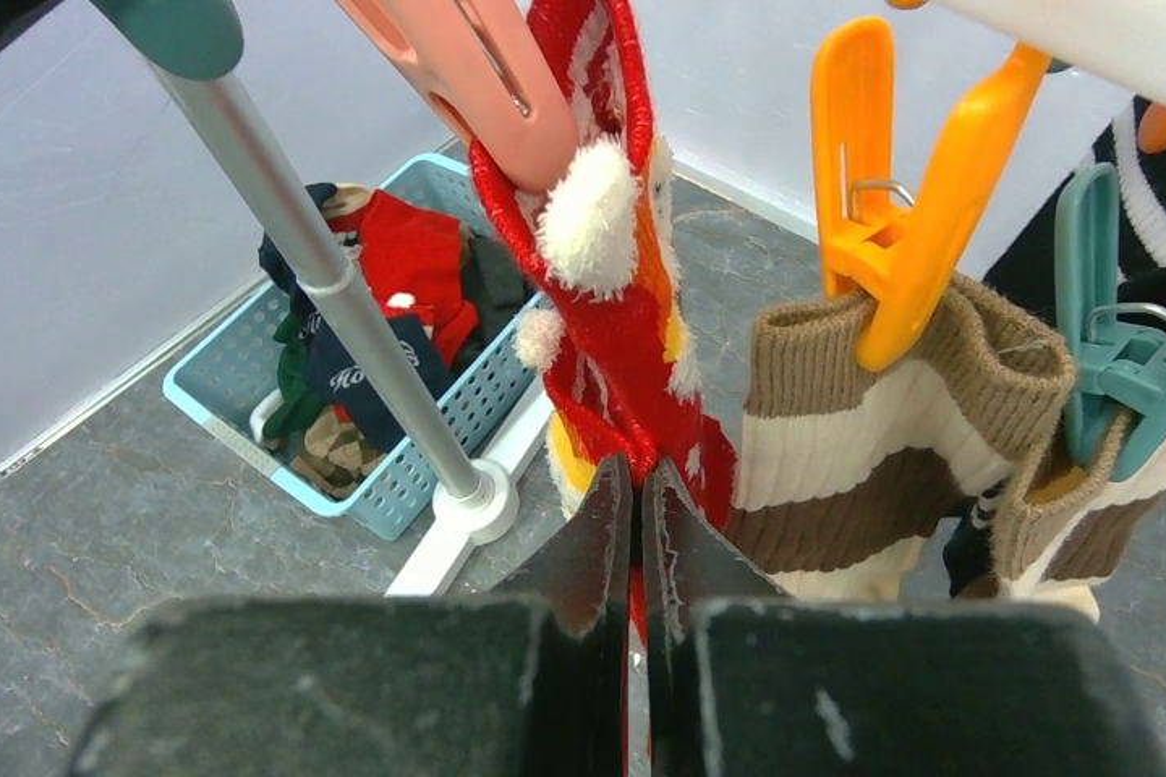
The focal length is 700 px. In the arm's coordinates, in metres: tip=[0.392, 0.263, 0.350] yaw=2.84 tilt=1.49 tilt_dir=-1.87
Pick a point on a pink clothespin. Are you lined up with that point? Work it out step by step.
Pink clothespin: pixel (457, 44)
Spot straight below the gripper: (640, 469)
Error right in the picture ≈ -0.015 m
Error up in the picture ≈ 0.019 m
Picture right, in the arm's axes = (cos(yaw), sin(yaw)) = (cos(2.84), sin(2.84)) = (-0.955, 0.297)
Picture up, in the arm's axes = (-sin(yaw), cos(yaw)) = (-0.297, -0.955)
Move = error right × picture right + error up × picture up = -0.015 × (-0.955, 0.297) + 0.019 × (-0.297, -0.955) = (0.009, -0.023) m
Goal = tip + move = (0.392, 0.263) + (0.009, -0.023) = (0.401, 0.240) m
Distance to move = √(0.009² + (-0.023)²) = 0.025 m
Lined up (within 0.02 m)? 0.025 ≥ 0.02, so no
